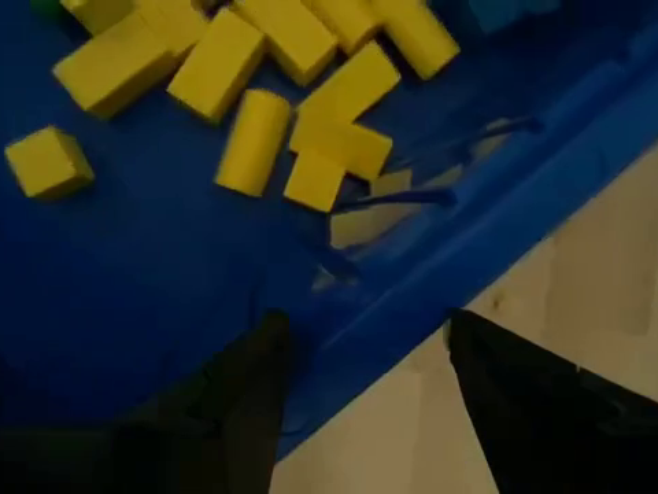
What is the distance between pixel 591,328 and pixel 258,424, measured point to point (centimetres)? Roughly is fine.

33 centimetres

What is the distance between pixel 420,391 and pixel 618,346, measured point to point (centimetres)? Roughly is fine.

16 centimetres

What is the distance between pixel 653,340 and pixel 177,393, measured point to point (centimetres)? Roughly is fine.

38 centimetres

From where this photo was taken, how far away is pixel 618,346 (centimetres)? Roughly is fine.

33 centimetres

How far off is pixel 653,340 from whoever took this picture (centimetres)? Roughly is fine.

33 centimetres

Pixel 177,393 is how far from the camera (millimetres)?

64 millimetres

